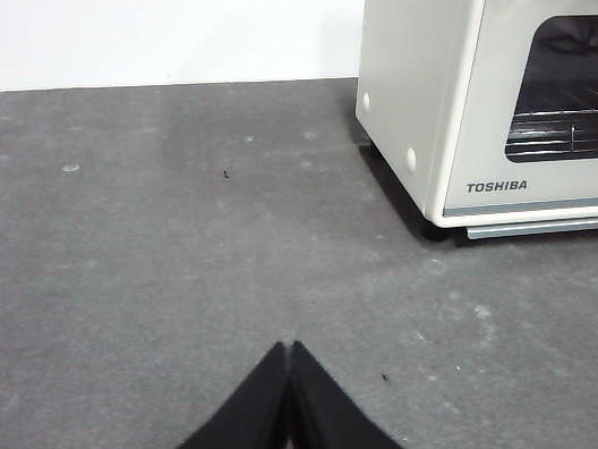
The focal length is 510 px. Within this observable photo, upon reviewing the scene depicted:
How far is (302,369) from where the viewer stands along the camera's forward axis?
0.104m

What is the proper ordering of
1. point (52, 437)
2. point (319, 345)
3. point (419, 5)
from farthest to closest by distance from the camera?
1. point (419, 5)
2. point (319, 345)
3. point (52, 437)

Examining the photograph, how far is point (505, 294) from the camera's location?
13.02 inches

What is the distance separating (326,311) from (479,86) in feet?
0.520

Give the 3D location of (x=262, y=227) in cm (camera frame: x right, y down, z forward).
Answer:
(-2.8, 0.2, 39.4)

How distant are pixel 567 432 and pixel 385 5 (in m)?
0.319

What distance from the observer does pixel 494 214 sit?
34.9 centimetres

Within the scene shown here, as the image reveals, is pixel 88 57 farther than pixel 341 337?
Yes

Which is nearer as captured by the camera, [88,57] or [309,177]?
[309,177]

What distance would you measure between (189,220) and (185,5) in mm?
362

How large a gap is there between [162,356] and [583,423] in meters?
0.216

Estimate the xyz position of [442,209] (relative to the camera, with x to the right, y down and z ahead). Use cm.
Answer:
(9.5, -1.0, 34.3)

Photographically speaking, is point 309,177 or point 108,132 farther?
point 108,132

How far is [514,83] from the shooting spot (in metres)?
0.301

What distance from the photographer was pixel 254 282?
33.7 centimetres

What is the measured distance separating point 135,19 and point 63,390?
0.512 metres

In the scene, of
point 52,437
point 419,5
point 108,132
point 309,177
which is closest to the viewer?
point 52,437

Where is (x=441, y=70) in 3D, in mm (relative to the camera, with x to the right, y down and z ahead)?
(85, -92, 313)

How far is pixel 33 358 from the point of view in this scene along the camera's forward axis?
0.278m

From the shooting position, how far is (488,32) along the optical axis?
0.925 ft

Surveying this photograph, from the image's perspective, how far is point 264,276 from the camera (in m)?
0.343

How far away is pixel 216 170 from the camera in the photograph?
475 millimetres

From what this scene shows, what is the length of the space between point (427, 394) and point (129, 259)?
0.705 ft
